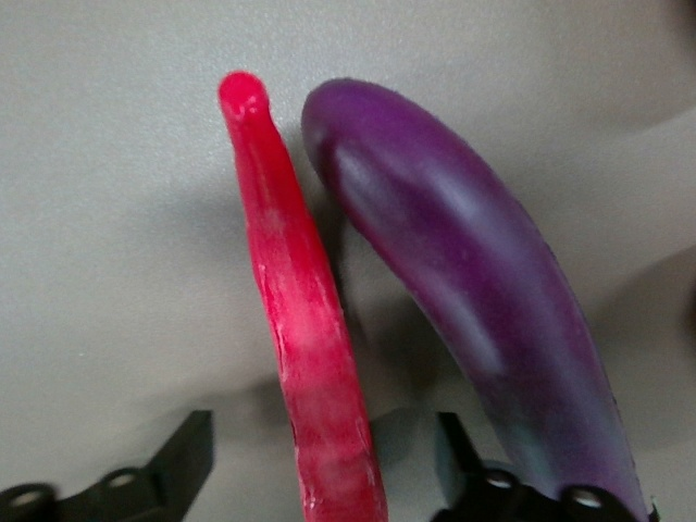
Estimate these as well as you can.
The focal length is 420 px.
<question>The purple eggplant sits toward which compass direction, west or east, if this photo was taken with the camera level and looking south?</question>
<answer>West</answer>
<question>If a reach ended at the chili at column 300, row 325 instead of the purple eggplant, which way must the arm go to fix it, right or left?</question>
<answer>Right</answer>
